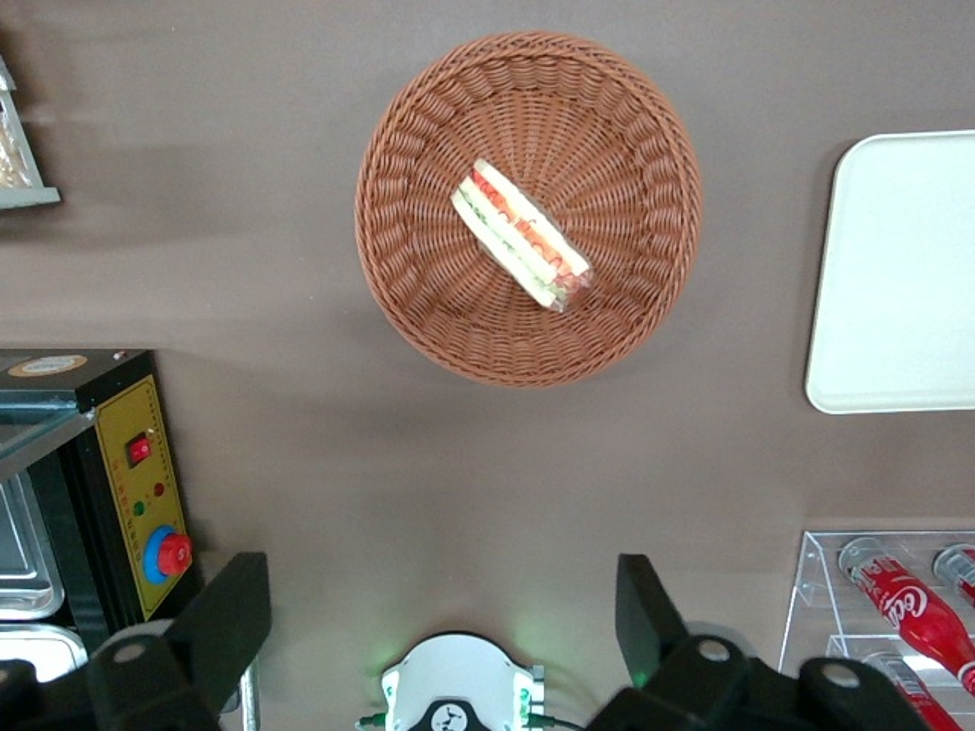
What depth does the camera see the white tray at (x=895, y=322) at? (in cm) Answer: 57 cm
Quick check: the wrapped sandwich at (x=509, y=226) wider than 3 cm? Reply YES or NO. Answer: YES
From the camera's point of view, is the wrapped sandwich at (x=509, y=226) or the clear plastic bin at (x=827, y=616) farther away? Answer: the clear plastic bin
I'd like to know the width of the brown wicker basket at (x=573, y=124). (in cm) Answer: 29 cm
